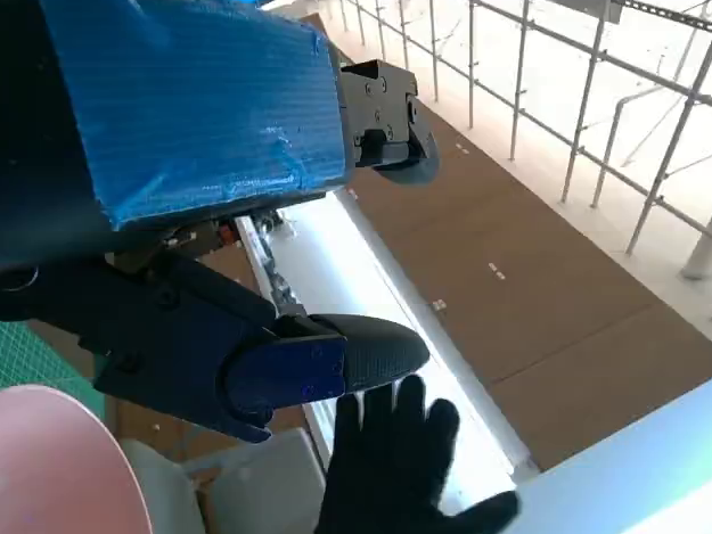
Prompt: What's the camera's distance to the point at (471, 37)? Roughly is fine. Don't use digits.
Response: Three hundred thirty-one centimetres.

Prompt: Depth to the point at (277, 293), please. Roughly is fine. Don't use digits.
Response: Two hundred seventy centimetres.

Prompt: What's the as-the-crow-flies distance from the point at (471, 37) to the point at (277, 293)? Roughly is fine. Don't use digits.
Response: Two hundred thirty-seven centimetres.

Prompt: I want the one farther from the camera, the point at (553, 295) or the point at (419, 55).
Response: The point at (419, 55).

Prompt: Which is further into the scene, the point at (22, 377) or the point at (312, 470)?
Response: The point at (312, 470).

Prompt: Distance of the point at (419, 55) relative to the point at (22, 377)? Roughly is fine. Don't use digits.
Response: Four hundred seventeen centimetres.

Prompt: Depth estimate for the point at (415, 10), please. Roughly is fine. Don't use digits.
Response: Three hundred ninety-five centimetres.

